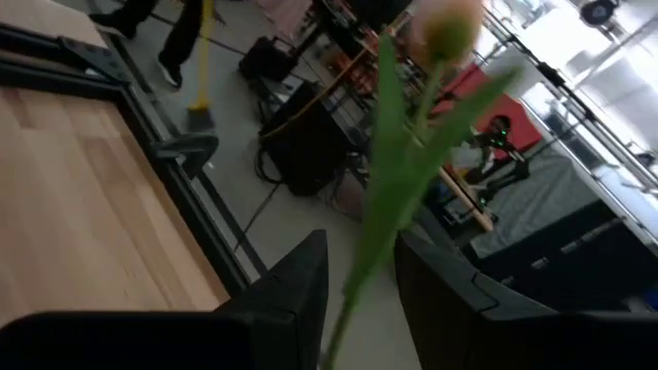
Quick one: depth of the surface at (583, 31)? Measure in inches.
147.4
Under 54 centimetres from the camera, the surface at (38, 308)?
Yes.
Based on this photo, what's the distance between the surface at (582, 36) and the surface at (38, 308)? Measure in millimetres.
5000
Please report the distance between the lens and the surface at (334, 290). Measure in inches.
75.1
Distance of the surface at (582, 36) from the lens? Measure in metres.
3.755
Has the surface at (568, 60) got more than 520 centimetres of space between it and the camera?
No.
